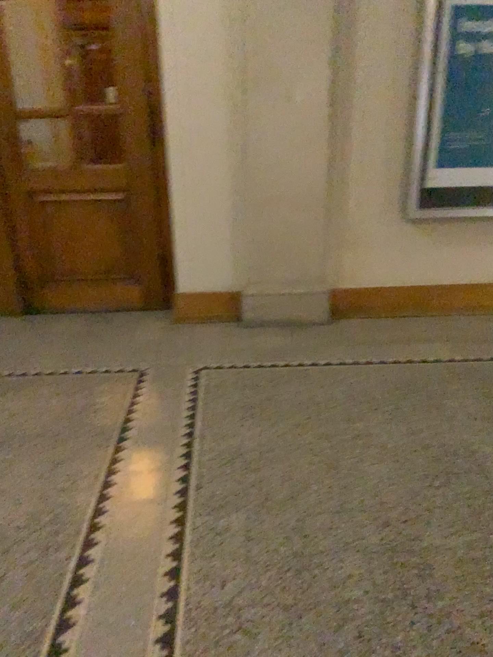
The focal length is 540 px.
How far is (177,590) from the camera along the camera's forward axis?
1.73m

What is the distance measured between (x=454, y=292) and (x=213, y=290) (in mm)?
1721

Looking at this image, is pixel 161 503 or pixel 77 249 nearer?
pixel 161 503

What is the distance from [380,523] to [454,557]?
0.89 ft

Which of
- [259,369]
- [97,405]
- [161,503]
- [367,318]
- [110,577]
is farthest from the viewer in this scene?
[367,318]

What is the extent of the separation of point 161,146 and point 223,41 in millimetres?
730

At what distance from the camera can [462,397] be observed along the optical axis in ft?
9.11

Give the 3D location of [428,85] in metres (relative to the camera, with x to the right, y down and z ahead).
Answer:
(1.14, -1.47, 3.37)

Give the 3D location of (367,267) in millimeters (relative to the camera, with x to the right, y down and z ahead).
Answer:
(857, -383, 3820)

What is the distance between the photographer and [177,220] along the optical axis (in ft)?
12.6

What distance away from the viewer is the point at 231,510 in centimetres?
206

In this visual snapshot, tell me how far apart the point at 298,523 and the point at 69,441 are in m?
1.14

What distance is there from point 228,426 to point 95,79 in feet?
8.01

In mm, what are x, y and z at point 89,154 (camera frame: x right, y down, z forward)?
(-1057, -1137, 3686)

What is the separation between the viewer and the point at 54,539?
194 cm

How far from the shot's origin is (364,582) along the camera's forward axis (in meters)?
1.75

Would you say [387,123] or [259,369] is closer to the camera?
[259,369]

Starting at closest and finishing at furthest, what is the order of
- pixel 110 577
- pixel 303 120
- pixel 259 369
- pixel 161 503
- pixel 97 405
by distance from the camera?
pixel 110 577 → pixel 161 503 → pixel 97 405 → pixel 259 369 → pixel 303 120

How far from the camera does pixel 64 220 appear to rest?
12.7 feet

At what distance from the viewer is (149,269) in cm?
392

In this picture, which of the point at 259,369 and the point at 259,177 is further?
the point at 259,177

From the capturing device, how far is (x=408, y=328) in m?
3.66

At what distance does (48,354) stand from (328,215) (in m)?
2.03
